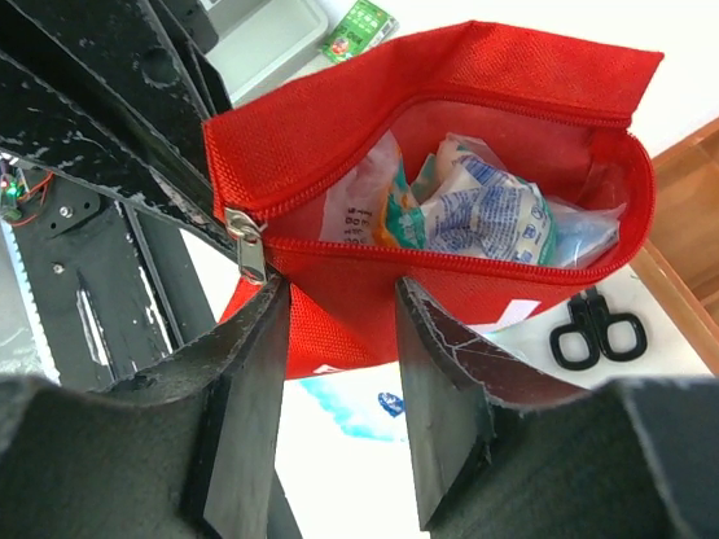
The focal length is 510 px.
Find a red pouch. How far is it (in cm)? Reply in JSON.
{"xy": [551, 101], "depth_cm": 18.2}
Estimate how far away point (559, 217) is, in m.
0.19
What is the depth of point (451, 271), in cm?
14.6
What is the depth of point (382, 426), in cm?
38.0
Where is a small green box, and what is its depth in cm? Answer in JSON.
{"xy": [367, 26], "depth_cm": 41.1}
